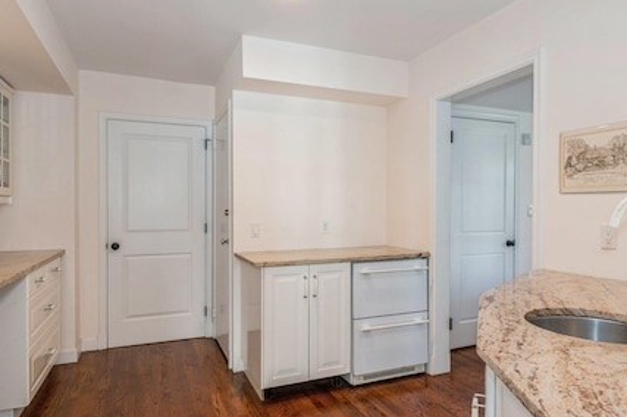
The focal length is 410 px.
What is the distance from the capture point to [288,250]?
3.24m

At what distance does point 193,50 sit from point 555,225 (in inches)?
104

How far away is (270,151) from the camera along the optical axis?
10.6 feet

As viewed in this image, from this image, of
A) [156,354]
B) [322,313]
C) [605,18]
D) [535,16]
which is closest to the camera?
[605,18]

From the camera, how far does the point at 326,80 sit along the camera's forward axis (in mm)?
3067

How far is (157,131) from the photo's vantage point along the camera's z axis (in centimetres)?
374

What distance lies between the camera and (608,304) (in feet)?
4.54

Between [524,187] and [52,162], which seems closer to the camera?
[52,162]

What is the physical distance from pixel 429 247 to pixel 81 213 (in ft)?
9.42

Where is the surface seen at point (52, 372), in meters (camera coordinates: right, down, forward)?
(-1.97, 1.24, 3.03)

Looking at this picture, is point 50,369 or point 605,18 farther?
point 50,369

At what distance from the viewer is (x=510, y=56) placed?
94.5 inches

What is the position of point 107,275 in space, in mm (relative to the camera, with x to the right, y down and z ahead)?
(-1797, 591, 3561)

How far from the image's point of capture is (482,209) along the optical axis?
12.1 feet

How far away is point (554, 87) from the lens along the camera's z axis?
6.96ft

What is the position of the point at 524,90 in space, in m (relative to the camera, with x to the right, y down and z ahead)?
(1.75, -0.97, 3.44)

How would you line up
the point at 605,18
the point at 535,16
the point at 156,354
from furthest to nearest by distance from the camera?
1. the point at 156,354
2. the point at 535,16
3. the point at 605,18

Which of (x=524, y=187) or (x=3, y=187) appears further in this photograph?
(x=524, y=187)

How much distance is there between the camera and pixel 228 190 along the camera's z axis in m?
3.21

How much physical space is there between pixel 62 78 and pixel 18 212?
1.08 meters

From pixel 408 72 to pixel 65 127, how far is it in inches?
108

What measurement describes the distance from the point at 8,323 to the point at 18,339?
0.34ft

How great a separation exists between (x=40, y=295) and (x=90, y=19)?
1.74m
